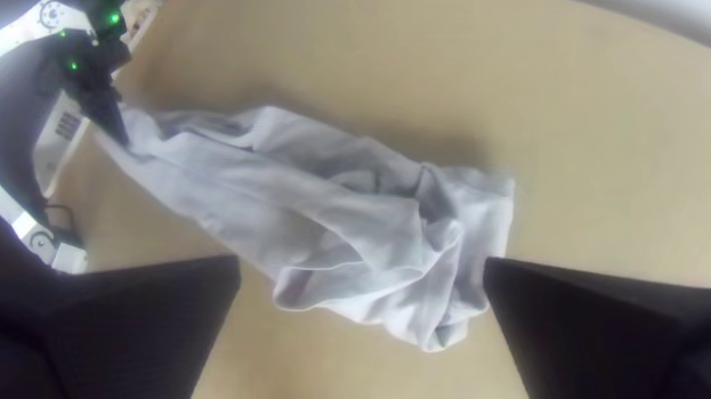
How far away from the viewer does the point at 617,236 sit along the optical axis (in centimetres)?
29.3

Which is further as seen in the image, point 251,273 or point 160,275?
point 251,273

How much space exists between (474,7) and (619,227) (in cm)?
31.0

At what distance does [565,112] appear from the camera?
34.6cm

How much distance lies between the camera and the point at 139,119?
19.32 inches

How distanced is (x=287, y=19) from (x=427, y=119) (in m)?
0.305

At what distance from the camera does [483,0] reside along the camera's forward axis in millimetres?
424

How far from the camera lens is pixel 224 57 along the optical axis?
23.27 inches

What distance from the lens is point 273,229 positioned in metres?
0.443

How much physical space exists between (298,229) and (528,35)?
13.44 inches

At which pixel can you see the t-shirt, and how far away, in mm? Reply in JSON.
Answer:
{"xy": [273, 190], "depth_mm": 413}

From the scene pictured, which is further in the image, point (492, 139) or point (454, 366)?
point (492, 139)

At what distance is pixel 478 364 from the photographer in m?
0.313

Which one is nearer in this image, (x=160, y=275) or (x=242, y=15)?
(x=160, y=275)

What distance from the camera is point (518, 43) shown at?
0.389 metres

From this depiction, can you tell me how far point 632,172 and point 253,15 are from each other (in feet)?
1.979

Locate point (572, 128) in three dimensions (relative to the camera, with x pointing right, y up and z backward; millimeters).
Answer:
(213, 67, -339)

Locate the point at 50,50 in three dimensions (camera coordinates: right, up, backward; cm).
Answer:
(-43.5, 19.8, -40.0)
